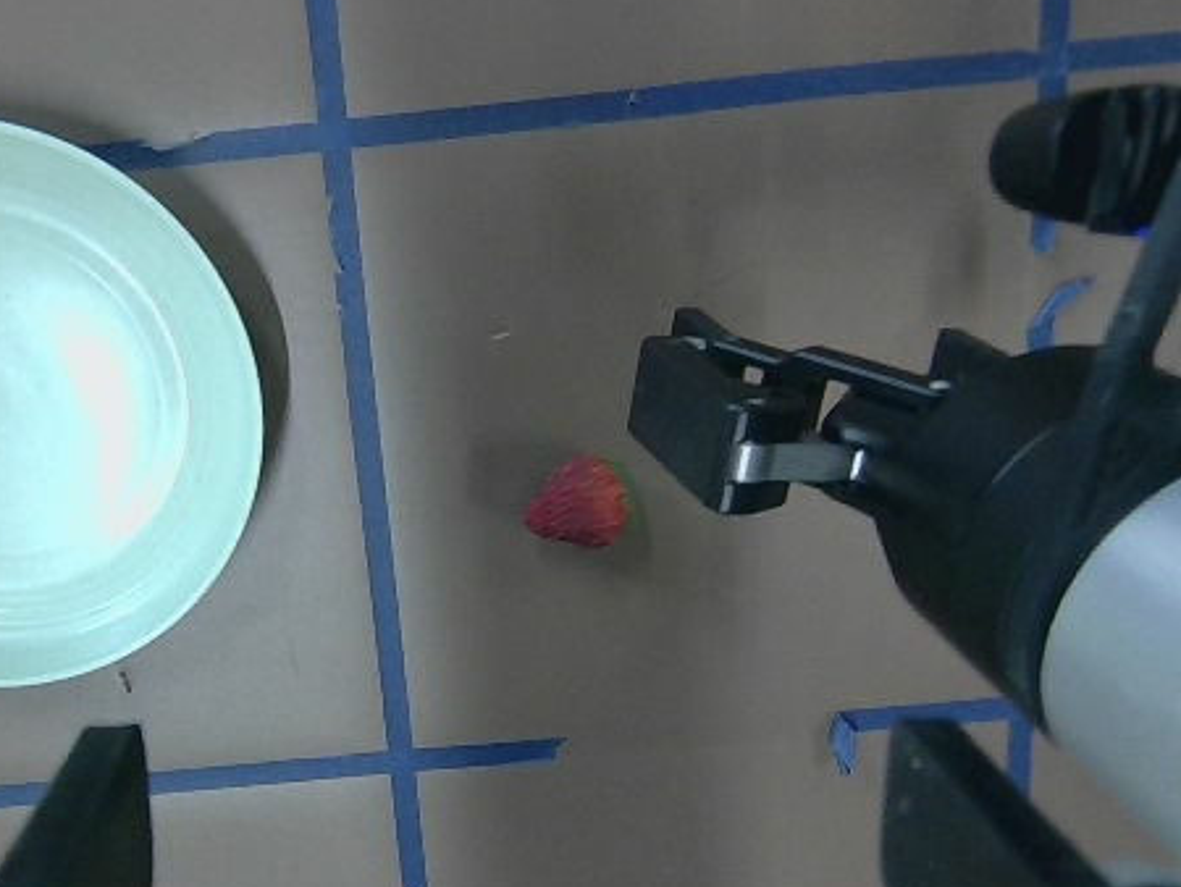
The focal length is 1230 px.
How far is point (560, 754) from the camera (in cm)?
47.3
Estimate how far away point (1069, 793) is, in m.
0.479
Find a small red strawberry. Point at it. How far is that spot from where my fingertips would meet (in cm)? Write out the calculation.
Where the fingertips would meet: pixel (513, 755), depth ≈ 15.9 cm
Small red strawberry: pixel (581, 507), depth ≈ 43.5 cm
Ahead = object depth − fingertip depth = 43.5 − 15.9 = 27.6 cm
Right of the fingertips ≈ 4.4 cm
Down from the fingertips ≈ -2.1 cm
Distance = √(ahead² + right² + down²) = √(27.6² + 4.4² + (-2.1)²) = 28.0 cm
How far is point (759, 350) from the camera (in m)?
0.316
